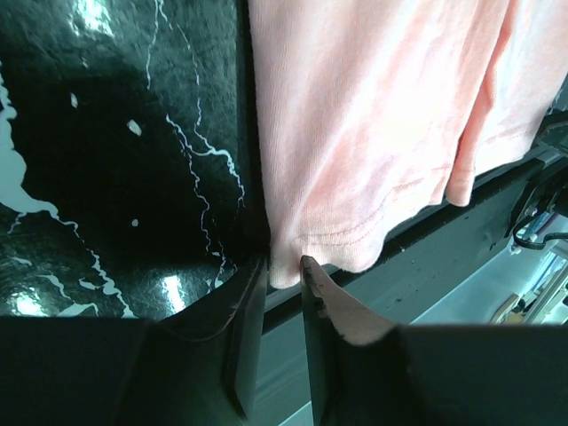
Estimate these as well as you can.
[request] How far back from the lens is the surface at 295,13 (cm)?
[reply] About 9.8 centimeters.
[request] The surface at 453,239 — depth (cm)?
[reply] About 29.0 centimeters.
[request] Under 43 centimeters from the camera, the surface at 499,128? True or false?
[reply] True.
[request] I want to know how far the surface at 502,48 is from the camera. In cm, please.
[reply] About 16.8 centimeters.
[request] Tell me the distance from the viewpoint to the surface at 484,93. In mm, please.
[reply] About 180 millimeters.
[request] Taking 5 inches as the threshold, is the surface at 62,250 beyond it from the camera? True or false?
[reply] False.
